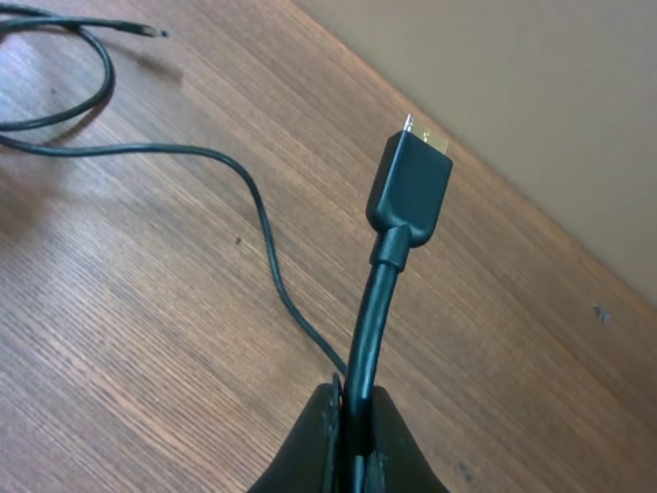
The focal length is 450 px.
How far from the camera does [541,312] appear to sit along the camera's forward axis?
0.409m

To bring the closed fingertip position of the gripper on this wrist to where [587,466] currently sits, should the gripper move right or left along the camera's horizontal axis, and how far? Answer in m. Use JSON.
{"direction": "right", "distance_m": 0.213}

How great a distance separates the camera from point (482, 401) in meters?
0.350

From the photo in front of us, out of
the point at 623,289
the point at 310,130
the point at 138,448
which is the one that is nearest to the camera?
the point at 138,448

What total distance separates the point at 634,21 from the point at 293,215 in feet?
0.974

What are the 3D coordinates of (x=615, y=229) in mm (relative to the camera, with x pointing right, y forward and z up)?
(295, 436, 18)

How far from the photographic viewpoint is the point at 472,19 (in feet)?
1.249

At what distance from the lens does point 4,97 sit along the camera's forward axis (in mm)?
319

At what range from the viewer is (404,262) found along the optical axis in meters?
0.096

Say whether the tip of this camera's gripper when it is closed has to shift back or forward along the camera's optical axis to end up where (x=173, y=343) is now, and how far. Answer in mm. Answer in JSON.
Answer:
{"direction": "forward", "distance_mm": 197}

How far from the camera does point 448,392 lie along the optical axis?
34.3cm

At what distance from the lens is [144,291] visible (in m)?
0.299

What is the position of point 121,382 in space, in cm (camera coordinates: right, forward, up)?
(-12.4, 27.3, -8.2)

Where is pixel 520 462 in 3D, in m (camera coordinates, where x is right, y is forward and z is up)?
(0.152, 0.340, -0.170)

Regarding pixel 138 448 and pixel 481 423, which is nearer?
pixel 138 448

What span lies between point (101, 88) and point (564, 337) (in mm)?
451

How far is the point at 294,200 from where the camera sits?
36.6 centimetres

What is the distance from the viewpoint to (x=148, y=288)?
0.985 ft

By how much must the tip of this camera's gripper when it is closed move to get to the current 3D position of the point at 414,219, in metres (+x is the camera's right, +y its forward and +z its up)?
(0.014, 0.002, 0.040)

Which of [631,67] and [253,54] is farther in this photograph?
[253,54]

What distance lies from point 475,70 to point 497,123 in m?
0.058

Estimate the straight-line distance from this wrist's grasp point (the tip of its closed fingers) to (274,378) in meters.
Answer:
0.220

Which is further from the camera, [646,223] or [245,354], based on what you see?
[646,223]

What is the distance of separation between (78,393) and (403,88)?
15.50 inches

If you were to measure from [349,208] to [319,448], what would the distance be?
1.058 feet

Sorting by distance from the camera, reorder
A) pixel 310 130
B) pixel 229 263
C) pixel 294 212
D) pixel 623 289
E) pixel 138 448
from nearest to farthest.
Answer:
pixel 138 448
pixel 229 263
pixel 294 212
pixel 310 130
pixel 623 289

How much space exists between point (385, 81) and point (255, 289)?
0.272 meters
